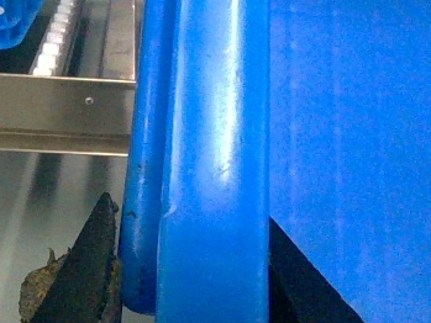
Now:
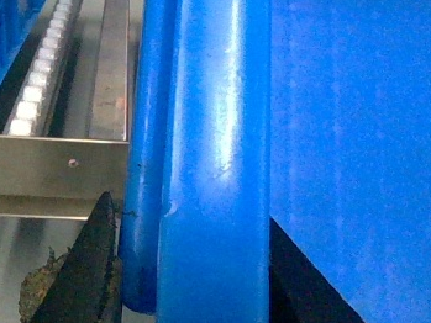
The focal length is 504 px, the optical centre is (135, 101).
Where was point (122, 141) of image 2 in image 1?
[130, 82]
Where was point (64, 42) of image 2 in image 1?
[76, 11]
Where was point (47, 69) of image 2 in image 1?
[63, 30]
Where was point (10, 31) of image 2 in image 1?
out of view
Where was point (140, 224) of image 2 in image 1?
on the gripper
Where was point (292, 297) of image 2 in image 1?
on the gripper
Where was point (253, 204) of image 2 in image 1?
on the gripper
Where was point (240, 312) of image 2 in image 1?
on the gripper
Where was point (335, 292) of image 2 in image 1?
on the gripper
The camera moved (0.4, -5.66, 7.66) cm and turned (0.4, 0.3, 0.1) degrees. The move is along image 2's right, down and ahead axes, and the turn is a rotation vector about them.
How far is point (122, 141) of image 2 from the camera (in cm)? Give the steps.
In image 1: (130, 82)
Lens distortion: small
With the camera's turn undone = (130, 82) rotated by (-0.4, -0.3, -0.1) degrees = (127, 86)
Shift in y = 86 - 141 = -55 px
Pixels from centre = 86 - 101 = -15 px
Depth = (focal length × move down - pixels from centre × move ahead) / shift = (504 × (-5.66) - (-15) × 7.66) / (-55) = (-2852.64 - (-114.9)) / (-55) = -2737.74 / (-55) = 49.8 cm
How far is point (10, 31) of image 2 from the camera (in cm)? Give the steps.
In image 1: out of view, so can't triangulate
Depth by eye ≈ 62.8 cm
